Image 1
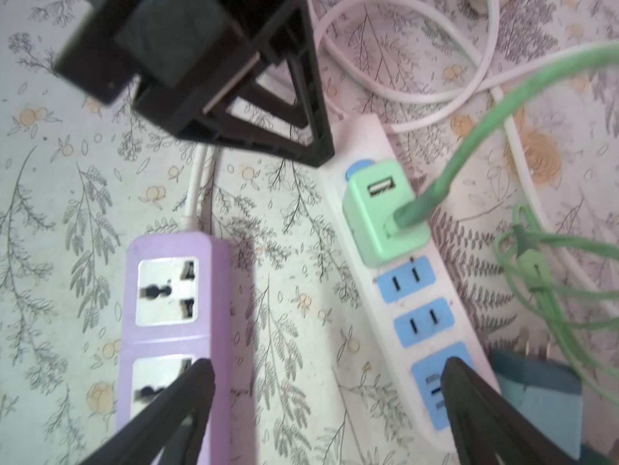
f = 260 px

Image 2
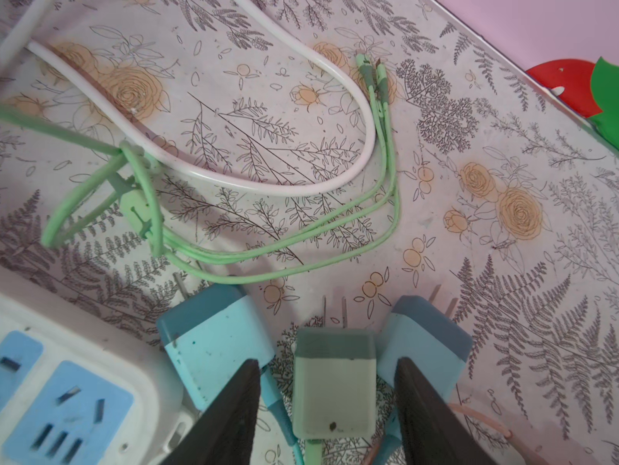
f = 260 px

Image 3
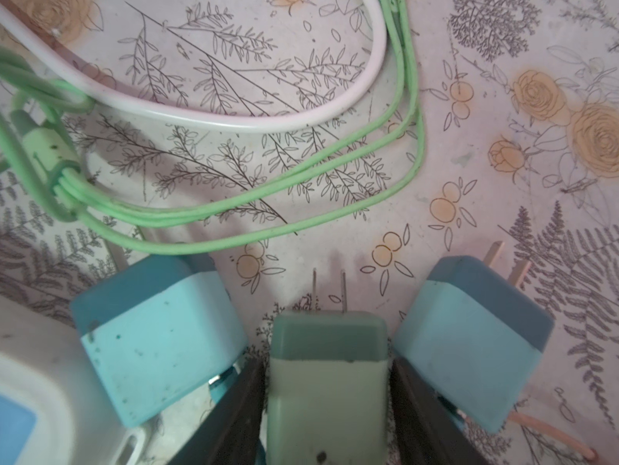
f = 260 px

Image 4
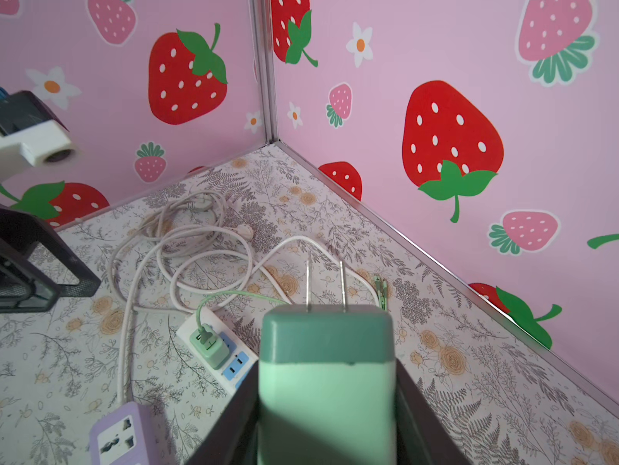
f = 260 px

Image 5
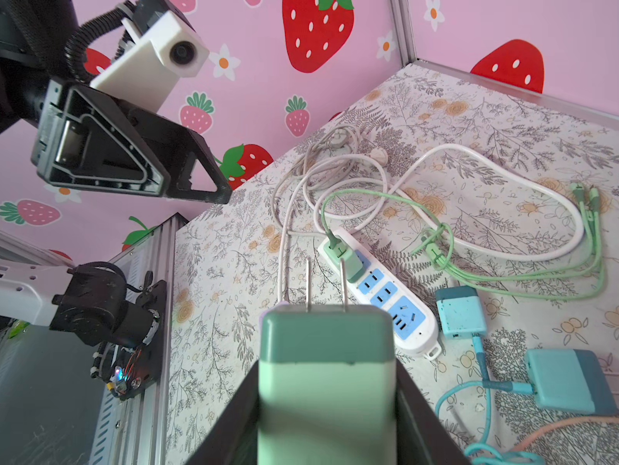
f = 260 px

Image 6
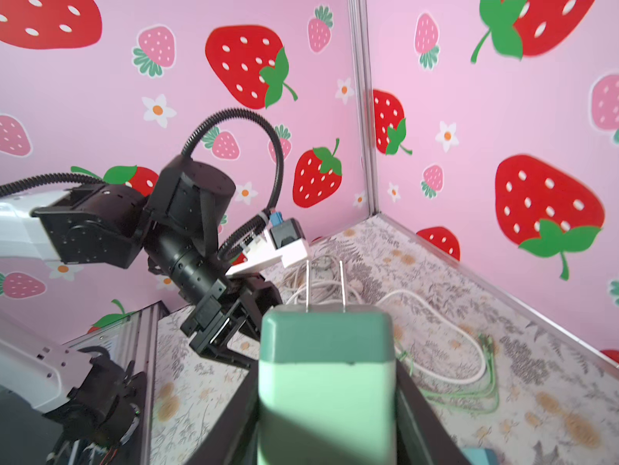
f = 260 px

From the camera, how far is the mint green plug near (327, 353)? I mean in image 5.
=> 2.9 inches
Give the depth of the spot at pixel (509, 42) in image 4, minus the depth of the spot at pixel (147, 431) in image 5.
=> -3.7 inches
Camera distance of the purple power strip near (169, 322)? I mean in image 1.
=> 6.0 inches
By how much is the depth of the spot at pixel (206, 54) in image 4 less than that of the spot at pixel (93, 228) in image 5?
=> 4.2 inches
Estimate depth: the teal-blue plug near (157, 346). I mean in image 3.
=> 3.5 inches
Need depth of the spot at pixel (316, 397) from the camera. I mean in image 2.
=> 4.9 inches
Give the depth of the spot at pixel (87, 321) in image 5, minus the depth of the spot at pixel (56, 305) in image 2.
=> 10.1 inches
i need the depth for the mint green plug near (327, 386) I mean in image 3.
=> 3.2 inches
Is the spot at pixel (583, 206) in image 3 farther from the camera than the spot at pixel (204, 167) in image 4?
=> no
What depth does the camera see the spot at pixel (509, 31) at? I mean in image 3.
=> 5.3 inches
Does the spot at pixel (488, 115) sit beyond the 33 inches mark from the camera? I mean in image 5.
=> no
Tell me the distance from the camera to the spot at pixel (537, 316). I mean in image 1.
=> 6.6 inches
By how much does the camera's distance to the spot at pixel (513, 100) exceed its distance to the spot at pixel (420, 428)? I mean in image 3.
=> 2.4 inches
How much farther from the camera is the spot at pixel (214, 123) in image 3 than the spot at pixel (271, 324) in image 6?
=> 1.7 inches
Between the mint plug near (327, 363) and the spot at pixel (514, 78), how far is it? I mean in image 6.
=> 21.5 inches
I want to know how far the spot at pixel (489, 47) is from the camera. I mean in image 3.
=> 5.3 inches
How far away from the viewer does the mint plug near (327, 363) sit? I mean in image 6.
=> 2.9 inches
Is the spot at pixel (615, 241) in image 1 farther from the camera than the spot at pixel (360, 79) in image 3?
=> yes
